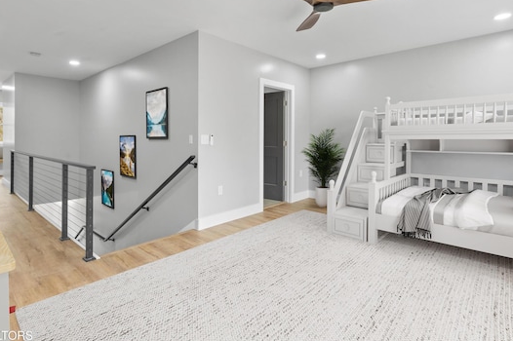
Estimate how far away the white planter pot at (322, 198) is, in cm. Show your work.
Endpoints: (322, 187), (320, 207)
True size ~ 34.4 cm
Size in pixels = sqrt((322 - 320)**2 + (207 - 187)**2) = 20 px
Focal length ~ 290 px
Depth = focal length * true size / size in pixels = 290 * 34.4 / 20 = 498.8 cm
